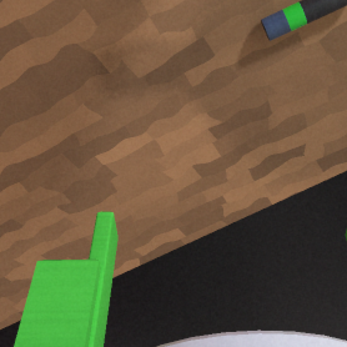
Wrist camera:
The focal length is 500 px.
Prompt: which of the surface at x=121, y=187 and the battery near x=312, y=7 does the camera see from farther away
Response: surface at x=121, y=187

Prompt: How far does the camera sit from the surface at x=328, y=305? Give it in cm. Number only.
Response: 183.1

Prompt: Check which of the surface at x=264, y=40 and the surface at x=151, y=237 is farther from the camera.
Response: surface at x=151, y=237

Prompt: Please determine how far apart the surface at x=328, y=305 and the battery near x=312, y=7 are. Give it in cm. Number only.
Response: 178.6

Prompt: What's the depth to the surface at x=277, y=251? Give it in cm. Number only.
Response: 155.2

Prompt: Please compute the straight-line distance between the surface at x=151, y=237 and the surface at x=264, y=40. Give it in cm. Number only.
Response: 15.3

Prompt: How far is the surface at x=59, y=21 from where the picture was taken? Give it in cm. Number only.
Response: 21.8

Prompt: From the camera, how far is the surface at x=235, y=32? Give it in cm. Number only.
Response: 23.0

